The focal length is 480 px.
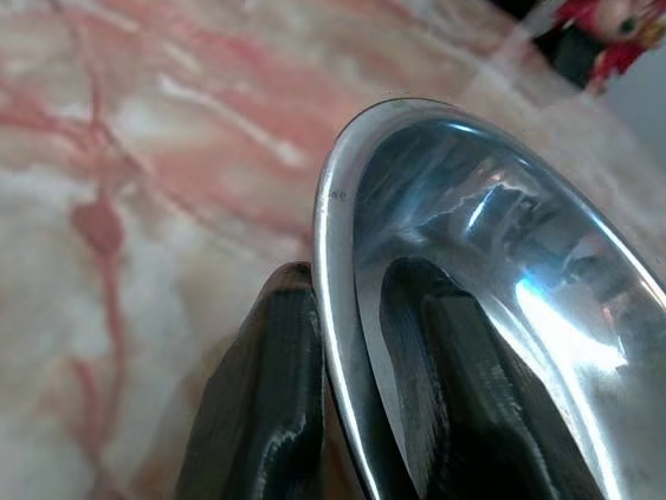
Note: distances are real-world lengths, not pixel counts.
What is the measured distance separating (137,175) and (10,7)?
99 mm

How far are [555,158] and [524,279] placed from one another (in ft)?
0.919

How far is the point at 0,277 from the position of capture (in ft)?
0.396

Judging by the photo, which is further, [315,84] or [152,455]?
[315,84]

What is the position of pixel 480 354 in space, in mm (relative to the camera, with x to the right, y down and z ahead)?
(20, 14, 67)

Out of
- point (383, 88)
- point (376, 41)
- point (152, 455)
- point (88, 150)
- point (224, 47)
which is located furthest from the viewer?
point (376, 41)

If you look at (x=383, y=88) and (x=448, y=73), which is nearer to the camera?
(x=383, y=88)

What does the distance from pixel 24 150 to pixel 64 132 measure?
0.054 feet

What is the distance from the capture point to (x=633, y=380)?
0.588ft

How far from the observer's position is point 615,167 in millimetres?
512

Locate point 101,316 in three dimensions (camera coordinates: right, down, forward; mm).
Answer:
(-62, 18, 128)

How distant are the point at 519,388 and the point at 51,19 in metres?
0.228

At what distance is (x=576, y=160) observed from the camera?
0.457m

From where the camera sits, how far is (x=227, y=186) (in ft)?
0.612

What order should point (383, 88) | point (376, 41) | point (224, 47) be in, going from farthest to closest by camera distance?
point (376, 41)
point (383, 88)
point (224, 47)

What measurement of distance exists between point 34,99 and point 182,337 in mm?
105

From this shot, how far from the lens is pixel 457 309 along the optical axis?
7.4 cm

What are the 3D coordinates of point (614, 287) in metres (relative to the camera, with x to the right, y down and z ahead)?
(0.107, 0.014, 0.185)

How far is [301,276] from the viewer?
8.6 cm

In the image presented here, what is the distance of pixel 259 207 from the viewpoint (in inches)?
7.36

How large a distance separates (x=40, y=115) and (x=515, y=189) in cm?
17.0

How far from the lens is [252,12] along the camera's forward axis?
30.2 centimetres

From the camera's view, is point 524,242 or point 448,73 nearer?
point 524,242
